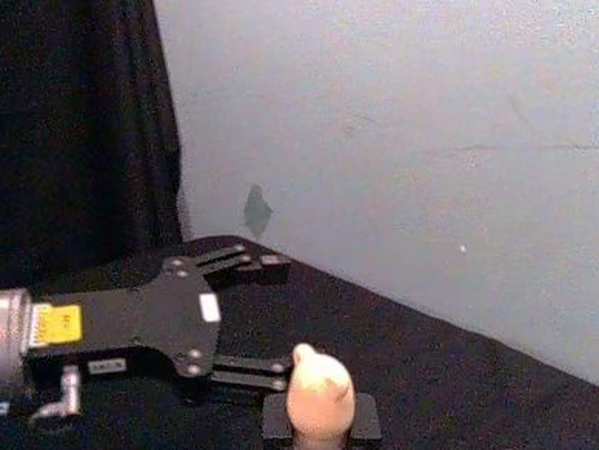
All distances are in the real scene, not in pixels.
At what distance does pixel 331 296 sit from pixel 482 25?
0.31 m

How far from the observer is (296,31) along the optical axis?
648 mm

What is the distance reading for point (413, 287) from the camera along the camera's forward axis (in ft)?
1.99

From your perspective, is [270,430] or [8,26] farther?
[8,26]

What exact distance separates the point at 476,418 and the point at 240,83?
19.54 inches

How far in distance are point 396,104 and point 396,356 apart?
228mm

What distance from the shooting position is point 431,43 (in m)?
0.51

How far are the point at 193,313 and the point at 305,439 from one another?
7.52 inches

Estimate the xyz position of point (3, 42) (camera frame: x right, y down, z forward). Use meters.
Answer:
(-0.399, -0.246, 0.804)

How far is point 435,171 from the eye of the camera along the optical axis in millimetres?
545

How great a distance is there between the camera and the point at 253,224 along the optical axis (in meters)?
0.82

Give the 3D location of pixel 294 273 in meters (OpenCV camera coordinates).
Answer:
(-0.006, 0.057, 0.712)

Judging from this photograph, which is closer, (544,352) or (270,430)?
(270,430)

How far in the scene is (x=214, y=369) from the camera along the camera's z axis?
11.89 inches

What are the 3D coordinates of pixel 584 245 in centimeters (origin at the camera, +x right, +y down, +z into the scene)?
(21.1, 1.5, 45.0)

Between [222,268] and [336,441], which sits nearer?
[336,441]

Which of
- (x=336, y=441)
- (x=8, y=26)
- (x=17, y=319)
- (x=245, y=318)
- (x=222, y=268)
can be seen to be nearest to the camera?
(x=336, y=441)

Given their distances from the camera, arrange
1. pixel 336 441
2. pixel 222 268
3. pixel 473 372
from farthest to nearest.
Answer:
pixel 473 372 → pixel 222 268 → pixel 336 441

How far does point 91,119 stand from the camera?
0.90m

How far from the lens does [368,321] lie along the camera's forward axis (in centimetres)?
58.3

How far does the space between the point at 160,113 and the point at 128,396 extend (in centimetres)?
52.6

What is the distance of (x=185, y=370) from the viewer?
295 millimetres

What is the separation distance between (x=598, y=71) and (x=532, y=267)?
161 mm
